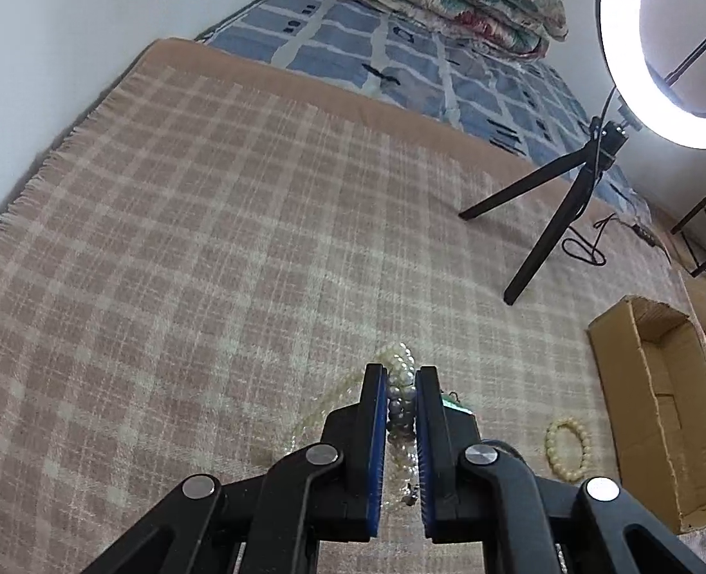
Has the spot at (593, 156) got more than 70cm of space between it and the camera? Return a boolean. false
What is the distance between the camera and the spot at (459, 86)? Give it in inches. around 28.3in
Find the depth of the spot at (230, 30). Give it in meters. around 0.568m
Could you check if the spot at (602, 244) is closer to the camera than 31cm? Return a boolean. false
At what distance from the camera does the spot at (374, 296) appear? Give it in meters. around 0.325m
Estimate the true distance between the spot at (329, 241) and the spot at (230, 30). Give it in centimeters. around 50.7cm
